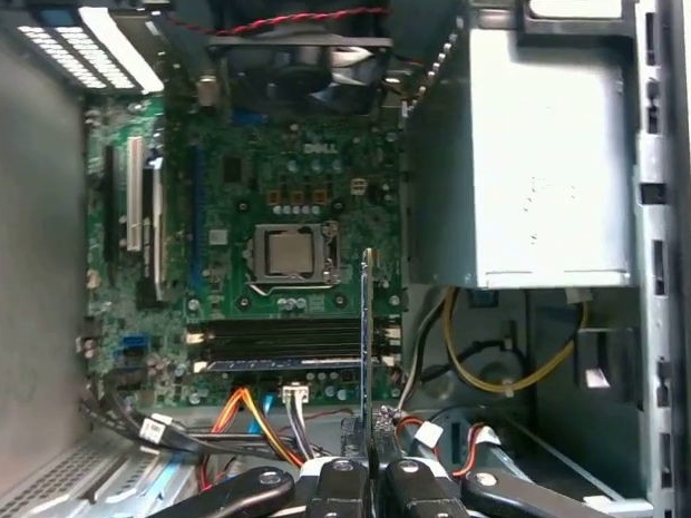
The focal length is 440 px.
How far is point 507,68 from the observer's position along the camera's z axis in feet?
0.723

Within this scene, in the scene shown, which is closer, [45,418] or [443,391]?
[45,418]

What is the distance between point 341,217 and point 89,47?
202 mm

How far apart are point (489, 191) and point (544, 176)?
0.095 ft

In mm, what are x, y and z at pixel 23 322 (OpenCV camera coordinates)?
(-199, 39, 267)

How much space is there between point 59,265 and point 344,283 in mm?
207

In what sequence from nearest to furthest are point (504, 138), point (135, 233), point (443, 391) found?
point (504, 138) < point (135, 233) < point (443, 391)

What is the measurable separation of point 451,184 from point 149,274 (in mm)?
191

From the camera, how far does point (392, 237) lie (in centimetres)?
35.8

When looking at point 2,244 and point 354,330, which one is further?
point 354,330

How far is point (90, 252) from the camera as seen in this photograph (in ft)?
1.104

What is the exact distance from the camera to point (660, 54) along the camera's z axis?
0.709 feet

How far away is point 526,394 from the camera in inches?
14.49

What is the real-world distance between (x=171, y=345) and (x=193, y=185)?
0.410 ft

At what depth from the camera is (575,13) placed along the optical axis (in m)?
0.212

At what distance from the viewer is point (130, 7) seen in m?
0.216

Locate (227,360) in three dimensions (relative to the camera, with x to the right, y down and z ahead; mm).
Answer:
(-89, 77, 332)

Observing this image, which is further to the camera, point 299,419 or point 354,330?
point 354,330

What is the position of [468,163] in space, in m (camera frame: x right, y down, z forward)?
(0.063, -0.049, 0.226)

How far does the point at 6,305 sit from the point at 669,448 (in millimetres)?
362

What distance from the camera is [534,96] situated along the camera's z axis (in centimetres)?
22.1

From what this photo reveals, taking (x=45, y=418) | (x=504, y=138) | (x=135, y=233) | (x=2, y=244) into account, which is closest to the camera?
(x=504, y=138)

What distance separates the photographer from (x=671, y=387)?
21.0 cm
